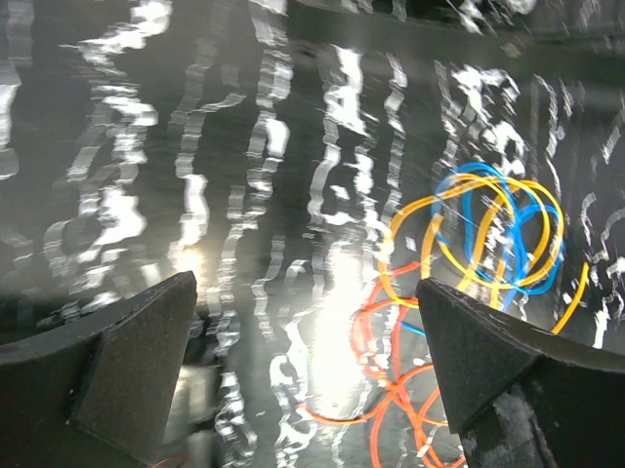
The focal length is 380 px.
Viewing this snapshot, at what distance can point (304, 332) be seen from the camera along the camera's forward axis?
29.5cm

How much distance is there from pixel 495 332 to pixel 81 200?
0.940 ft

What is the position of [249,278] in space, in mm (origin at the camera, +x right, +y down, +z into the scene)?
(-49, 31, 289)

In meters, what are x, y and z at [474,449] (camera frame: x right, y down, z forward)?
(0.044, 0.058, 0.102)

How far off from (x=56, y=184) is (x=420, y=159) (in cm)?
27.3

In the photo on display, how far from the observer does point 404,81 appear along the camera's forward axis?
29.5 centimetres

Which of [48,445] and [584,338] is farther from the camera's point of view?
[584,338]

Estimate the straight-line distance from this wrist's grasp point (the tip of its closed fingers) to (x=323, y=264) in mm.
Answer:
145

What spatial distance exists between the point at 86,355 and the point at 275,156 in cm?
23.0

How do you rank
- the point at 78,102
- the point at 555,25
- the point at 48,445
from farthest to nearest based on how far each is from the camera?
the point at 555,25, the point at 78,102, the point at 48,445

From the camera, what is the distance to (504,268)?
12.11 inches

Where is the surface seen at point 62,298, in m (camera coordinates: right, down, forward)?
(-0.185, 0.045, 0.277)

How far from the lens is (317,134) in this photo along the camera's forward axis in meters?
0.290

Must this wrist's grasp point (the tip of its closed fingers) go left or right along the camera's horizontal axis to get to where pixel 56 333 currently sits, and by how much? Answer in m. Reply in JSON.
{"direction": "left", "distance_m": 0.056}

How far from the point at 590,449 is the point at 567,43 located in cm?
34.8

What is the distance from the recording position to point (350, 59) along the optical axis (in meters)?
0.290

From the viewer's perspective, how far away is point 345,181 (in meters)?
0.293

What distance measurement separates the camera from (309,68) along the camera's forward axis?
0.288 metres

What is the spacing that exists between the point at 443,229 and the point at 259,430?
214 mm

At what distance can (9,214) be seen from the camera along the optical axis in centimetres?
27.2

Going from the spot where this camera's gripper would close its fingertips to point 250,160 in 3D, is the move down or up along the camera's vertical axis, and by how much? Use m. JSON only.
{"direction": "up", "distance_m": 0.077}

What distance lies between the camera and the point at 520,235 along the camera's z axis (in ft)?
1.009

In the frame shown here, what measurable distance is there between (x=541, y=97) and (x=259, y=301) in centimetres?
27.9

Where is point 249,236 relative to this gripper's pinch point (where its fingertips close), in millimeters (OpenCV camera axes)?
(-47, -20, 139)

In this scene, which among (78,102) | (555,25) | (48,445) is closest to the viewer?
(48,445)

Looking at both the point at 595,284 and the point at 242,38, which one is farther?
the point at 595,284

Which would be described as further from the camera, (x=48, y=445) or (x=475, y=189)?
(x=475, y=189)
